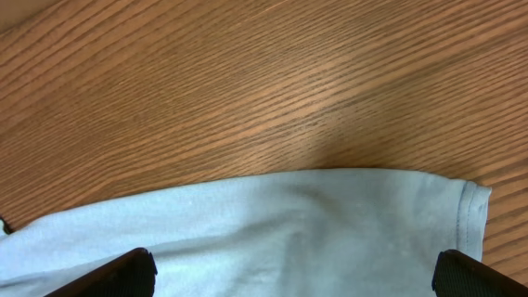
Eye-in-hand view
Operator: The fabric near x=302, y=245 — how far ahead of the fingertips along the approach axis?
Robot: about 105mm
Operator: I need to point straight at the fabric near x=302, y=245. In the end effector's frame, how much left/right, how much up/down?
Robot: right by 5mm, then down by 84mm
